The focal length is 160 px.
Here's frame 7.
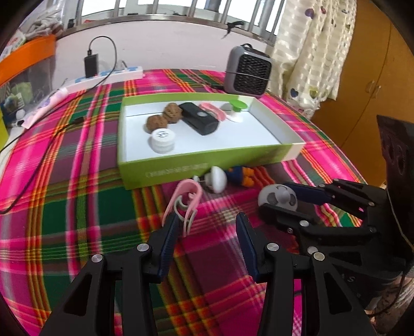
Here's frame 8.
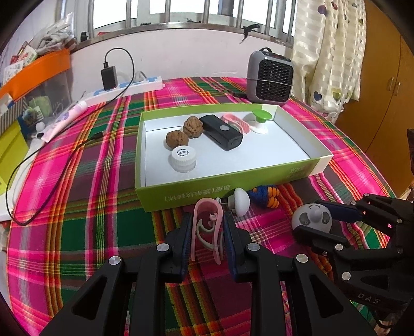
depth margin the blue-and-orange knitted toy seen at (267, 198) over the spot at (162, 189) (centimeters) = 2.3
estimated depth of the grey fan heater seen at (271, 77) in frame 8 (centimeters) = 29.3
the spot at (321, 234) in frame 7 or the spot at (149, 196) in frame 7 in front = spot at (321, 234) in frame 7
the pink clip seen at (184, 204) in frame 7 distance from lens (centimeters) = 13.4
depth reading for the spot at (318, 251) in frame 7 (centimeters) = 7.2
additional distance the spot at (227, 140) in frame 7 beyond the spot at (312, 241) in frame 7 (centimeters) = 13.7
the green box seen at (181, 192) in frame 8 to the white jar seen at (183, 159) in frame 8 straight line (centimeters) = 4.5
